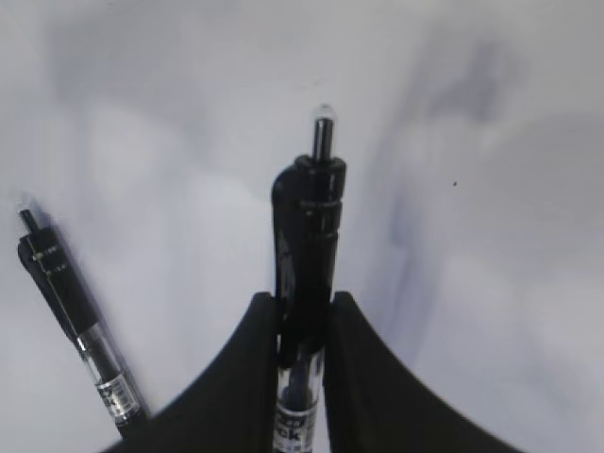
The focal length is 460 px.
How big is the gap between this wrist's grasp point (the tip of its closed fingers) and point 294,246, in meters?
0.023

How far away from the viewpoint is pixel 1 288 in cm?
19.3

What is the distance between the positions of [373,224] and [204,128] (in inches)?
2.80

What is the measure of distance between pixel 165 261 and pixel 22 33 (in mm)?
96

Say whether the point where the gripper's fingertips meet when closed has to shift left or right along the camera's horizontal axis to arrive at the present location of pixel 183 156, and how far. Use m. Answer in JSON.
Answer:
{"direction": "left", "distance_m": 0.043}

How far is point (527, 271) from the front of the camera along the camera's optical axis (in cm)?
17.2

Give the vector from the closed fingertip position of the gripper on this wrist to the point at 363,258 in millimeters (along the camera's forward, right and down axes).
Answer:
(55, 24, -6)

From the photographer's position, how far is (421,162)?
0.165 metres

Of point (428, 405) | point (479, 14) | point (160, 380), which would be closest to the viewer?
point (428, 405)

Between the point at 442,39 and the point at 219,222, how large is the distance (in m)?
0.102

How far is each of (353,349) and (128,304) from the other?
0.131 meters

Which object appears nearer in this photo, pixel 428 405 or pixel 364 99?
pixel 428 405

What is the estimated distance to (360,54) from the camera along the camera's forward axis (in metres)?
0.157

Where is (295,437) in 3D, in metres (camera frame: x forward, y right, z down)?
(0.124, -0.002, 0.061)

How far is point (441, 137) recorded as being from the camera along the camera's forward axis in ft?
0.532

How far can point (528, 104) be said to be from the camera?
0.157 metres

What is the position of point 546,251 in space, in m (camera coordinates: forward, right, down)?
(0.170, 0.088, 0.016)

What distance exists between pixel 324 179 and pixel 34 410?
191mm

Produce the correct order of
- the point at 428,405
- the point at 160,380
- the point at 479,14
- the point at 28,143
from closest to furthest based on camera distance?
1. the point at 428,405
2. the point at 479,14
3. the point at 28,143
4. the point at 160,380

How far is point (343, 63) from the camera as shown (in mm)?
159

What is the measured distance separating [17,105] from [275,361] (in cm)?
14.3

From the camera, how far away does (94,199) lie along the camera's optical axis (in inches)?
7.04

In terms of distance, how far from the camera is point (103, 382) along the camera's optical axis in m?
0.188

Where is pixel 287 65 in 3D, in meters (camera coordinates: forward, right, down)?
(0.160, -0.006, -0.049)

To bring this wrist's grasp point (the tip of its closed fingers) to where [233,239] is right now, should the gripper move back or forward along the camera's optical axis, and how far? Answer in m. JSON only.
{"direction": "forward", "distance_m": 0.057}

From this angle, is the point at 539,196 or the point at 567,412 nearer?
the point at 539,196
